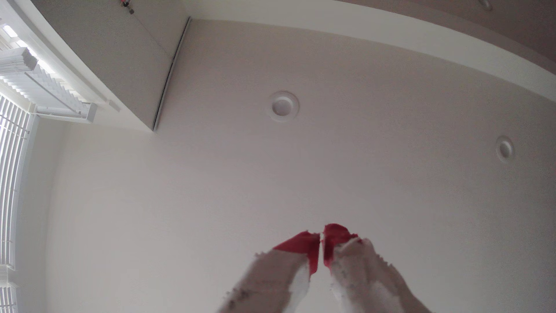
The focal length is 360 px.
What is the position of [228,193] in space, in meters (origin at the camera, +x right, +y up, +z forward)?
(-0.174, -0.081, 0.970)

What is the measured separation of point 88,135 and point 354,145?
86.6 centimetres

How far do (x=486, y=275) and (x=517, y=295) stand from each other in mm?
187

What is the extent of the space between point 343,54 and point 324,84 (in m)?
0.123

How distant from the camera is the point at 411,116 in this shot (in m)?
1.017

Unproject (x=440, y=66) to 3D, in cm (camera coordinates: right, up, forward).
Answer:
(49.5, 32.4, 105.7)

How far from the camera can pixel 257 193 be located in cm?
97.0

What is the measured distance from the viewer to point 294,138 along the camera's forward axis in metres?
1.001

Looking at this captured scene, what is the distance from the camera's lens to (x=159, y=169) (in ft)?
3.237

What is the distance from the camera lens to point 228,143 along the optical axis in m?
0.999

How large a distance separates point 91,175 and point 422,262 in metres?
1.050

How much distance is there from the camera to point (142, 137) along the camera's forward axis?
39.70 inches

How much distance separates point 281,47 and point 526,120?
0.912 meters

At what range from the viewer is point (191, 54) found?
3.491 feet

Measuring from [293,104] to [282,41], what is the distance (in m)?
0.222

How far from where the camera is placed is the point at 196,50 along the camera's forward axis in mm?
1067

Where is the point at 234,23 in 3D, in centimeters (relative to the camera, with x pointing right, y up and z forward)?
(-18.9, 46.6, 108.9)

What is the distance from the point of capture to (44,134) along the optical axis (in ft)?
3.351
